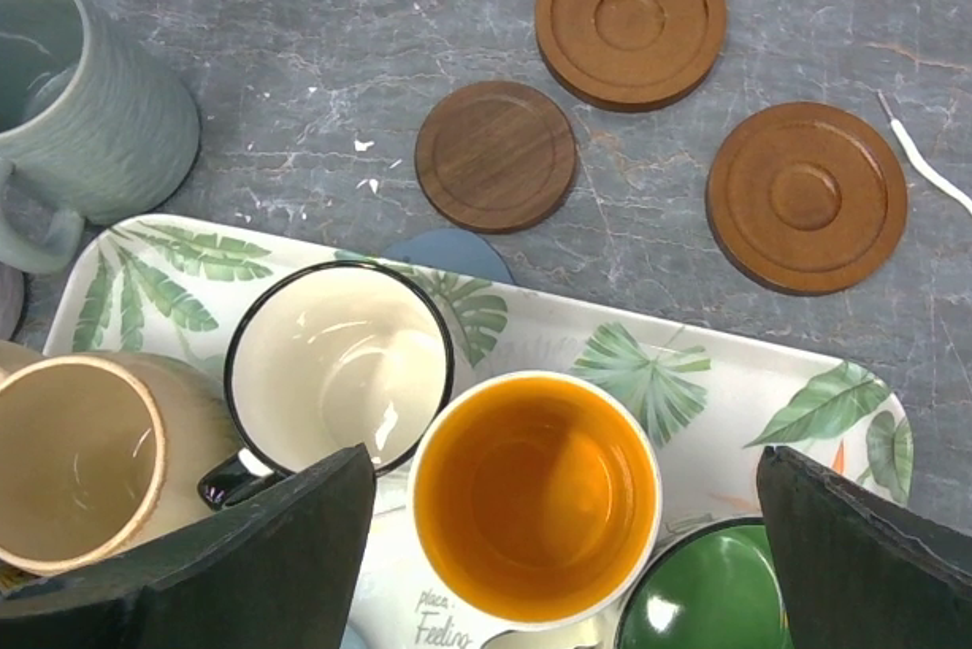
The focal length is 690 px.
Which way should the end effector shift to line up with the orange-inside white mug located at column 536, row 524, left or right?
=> left
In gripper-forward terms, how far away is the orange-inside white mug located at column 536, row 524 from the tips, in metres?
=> 0.080
